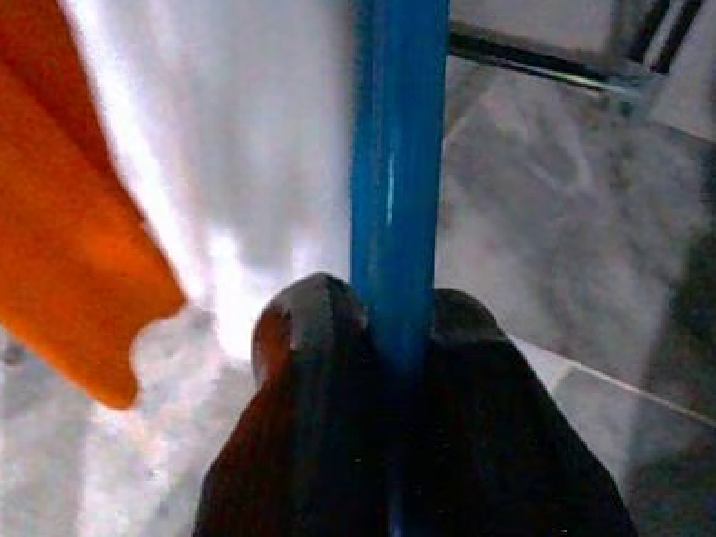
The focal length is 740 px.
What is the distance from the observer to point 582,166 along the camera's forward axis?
79.6 cm

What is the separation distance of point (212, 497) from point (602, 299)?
73.0 cm

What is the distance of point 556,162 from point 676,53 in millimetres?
169

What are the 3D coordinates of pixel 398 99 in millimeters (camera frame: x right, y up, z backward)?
(4, 17, -73)

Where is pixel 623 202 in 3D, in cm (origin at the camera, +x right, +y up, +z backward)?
(27.4, 6.7, -78.0)

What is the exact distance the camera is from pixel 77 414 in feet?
2.408

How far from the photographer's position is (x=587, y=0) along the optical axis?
86.4 cm

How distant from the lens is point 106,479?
71.1 cm

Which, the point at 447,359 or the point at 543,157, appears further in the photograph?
the point at 543,157

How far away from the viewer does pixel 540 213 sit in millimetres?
782

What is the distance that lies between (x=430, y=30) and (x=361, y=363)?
3.3 cm

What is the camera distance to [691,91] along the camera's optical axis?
2.657 feet

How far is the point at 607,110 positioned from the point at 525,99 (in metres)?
0.087

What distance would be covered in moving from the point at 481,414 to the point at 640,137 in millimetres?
801

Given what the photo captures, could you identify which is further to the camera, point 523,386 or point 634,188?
point 634,188

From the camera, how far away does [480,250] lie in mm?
772

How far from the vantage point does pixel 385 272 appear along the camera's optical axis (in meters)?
0.077

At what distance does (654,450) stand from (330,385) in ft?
2.321

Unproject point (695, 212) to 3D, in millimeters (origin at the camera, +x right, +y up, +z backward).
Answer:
(344, 57, -773)

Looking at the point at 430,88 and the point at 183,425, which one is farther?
the point at 183,425

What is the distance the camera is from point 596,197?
2.573 ft
